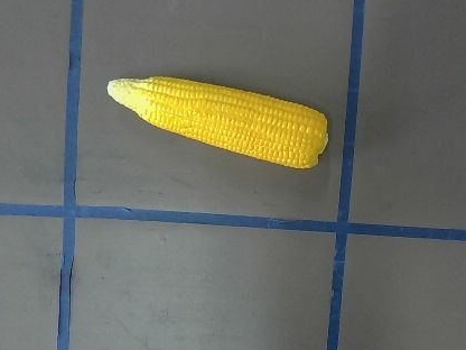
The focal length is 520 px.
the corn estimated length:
7.2 inches
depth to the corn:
16.0 inches
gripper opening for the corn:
1.8 inches
